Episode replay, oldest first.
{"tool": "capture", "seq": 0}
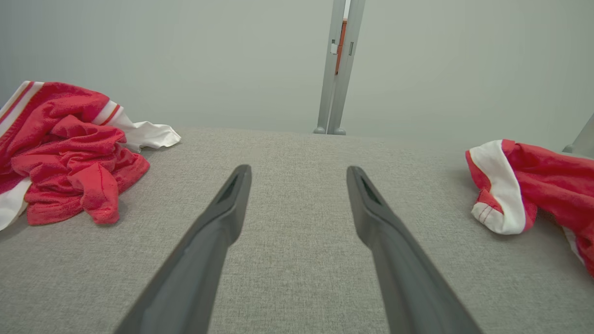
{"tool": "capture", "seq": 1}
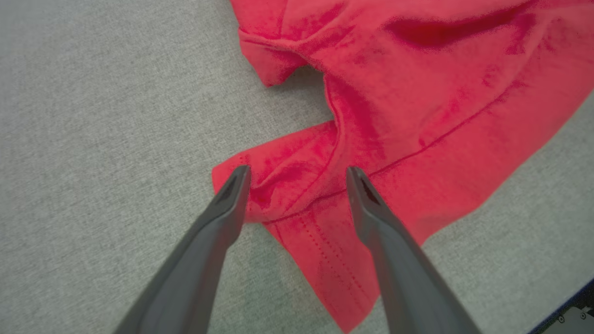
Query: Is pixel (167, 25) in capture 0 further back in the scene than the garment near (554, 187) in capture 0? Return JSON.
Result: {"estimate": true}
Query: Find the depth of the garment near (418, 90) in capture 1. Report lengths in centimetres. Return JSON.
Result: {"estimate_cm": 11.5}
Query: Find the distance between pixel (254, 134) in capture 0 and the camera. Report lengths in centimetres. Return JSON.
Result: {"estimate_cm": 41.9}
